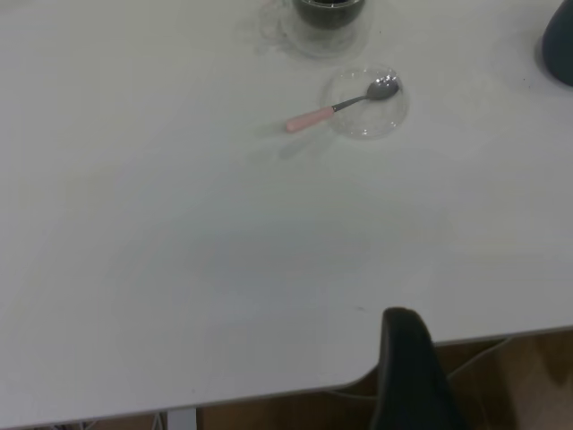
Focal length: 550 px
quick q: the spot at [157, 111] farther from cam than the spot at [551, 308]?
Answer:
yes
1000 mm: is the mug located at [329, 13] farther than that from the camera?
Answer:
no
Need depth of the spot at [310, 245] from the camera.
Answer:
approximately 501 mm
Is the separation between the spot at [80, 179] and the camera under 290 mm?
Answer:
no
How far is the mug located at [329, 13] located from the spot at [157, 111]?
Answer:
approximately 198 mm
